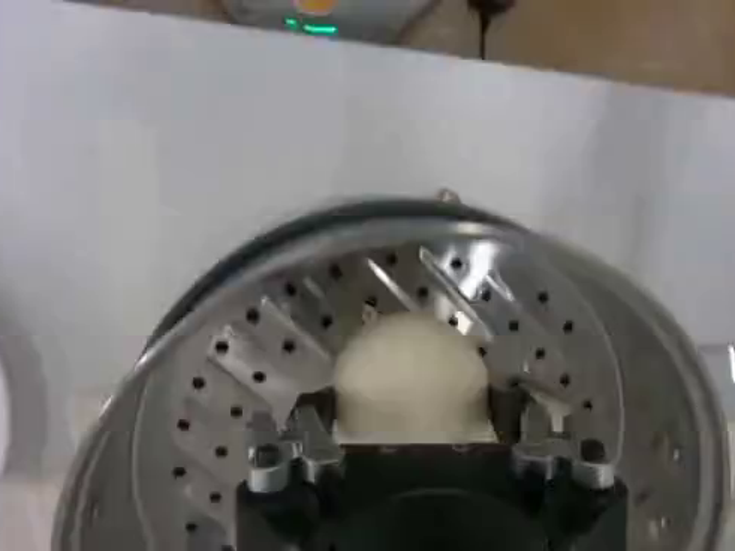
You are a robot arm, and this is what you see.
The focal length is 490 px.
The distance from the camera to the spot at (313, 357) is 25.3 cm.
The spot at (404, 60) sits 37.2 cm from the camera.
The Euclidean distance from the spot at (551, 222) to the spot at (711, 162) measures 16.2 cm.
